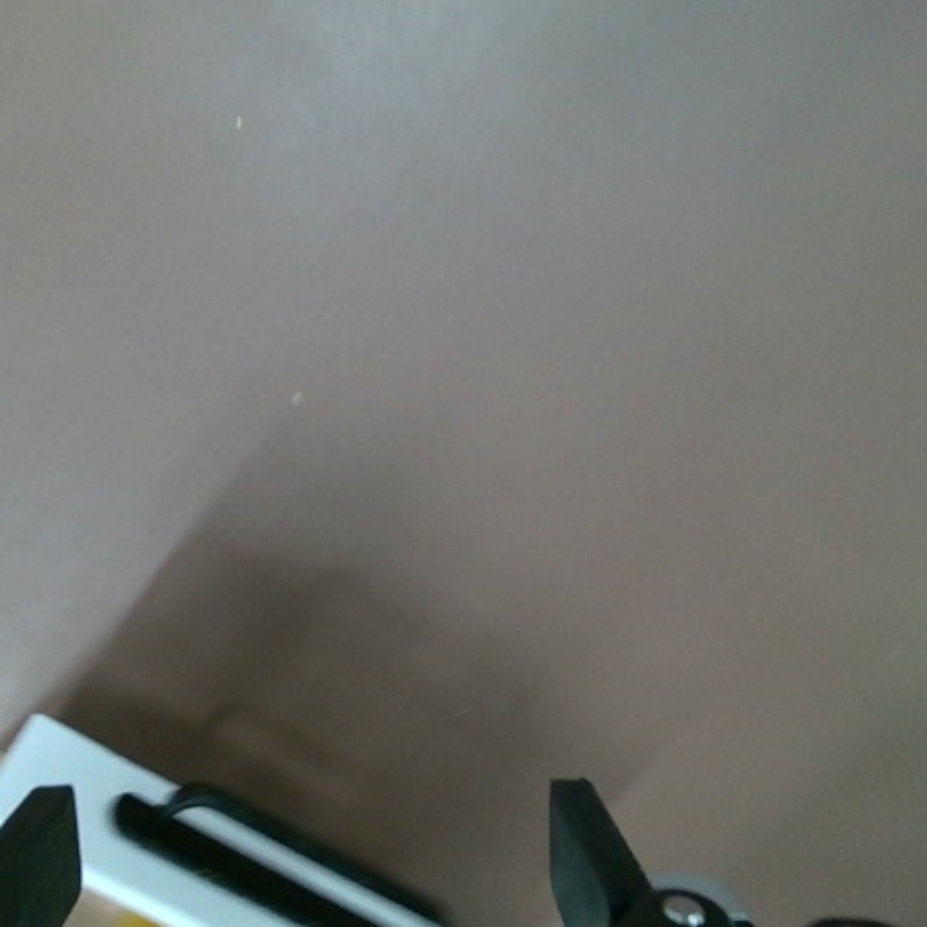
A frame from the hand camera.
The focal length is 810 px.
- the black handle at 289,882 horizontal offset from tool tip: left by 2.6 cm
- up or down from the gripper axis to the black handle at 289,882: down
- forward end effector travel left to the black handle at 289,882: 21.2 cm
